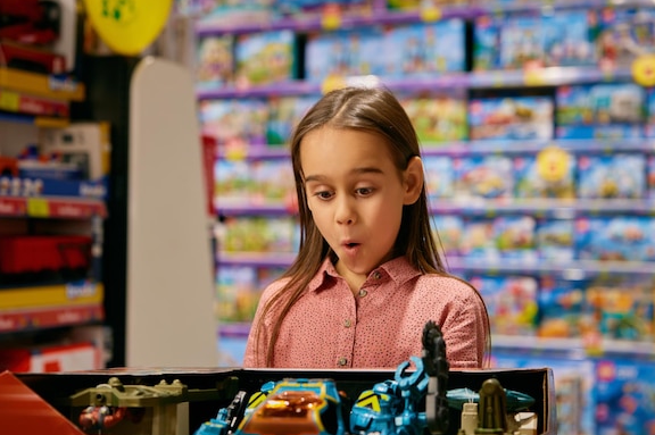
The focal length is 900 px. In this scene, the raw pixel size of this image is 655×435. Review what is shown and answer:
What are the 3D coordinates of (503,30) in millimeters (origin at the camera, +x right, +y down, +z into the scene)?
(1032, -1102, 5289)

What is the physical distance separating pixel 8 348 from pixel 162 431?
2.47 metres

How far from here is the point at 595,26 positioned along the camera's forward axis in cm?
509

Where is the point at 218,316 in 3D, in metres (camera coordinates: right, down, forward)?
(-0.72, 0.66, 5.97)

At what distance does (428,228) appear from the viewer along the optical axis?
1549mm

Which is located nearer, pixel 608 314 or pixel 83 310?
pixel 83 310

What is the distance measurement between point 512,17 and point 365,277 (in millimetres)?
4180

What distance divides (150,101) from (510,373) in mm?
2591

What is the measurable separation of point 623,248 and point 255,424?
4575 millimetres

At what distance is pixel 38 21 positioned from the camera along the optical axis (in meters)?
3.25

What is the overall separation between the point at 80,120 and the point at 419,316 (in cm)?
239

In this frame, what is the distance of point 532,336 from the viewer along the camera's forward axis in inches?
205

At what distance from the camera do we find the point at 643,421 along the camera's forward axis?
4959 mm

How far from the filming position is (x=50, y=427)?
32.6 inches

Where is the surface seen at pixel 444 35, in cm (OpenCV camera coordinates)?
(70, -109, 538)

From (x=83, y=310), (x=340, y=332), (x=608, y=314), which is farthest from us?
(x=608, y=314)

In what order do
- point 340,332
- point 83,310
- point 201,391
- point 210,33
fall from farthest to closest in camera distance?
point 210,33 → point 83,310 → point 340,332 → point 201,391

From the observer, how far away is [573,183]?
5128mm

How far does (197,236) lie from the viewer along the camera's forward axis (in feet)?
11.5

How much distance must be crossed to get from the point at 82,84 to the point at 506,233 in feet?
9.11

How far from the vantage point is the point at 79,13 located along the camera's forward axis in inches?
134

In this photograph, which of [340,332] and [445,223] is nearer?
[340,332]

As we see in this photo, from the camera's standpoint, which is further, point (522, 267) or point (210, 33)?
point (210, 33)
